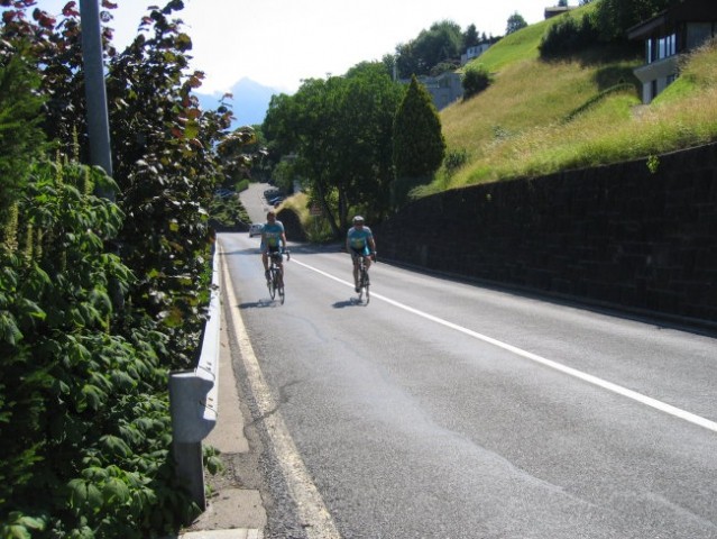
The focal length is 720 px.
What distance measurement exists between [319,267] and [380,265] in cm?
363

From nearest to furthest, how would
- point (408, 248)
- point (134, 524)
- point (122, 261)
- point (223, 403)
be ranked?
point (134, 524) < point (122, 261) < point (223, 403) < point (408, 248)

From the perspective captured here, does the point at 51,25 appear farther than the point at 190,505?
Yes

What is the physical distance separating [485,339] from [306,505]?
6.32m

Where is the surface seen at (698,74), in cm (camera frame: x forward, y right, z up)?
(2262, 1074, 615)

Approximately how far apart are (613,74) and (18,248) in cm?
6409

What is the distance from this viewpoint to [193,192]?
673cm

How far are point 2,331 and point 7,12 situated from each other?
3.48 m

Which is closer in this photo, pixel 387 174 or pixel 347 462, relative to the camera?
pixel 347 462

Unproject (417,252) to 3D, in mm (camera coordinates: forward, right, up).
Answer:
(29016, 2410, 705)

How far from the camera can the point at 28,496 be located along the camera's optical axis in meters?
3.38

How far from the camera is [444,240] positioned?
2514 centimetres

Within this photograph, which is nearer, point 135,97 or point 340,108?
point 135,97

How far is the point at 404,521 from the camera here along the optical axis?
4.21 m

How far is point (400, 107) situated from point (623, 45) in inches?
1521

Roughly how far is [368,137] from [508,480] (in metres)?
45.4

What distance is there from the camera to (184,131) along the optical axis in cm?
569

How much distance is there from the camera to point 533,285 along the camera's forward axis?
17.7 meters

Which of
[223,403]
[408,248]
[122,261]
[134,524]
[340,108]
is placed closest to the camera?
[134,524]

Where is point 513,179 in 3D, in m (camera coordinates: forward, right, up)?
(19.64, 4.25, 2.48)

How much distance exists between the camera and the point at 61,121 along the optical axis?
205 inches

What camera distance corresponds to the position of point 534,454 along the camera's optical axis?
5.31 metres

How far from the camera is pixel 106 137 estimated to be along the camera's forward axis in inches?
198
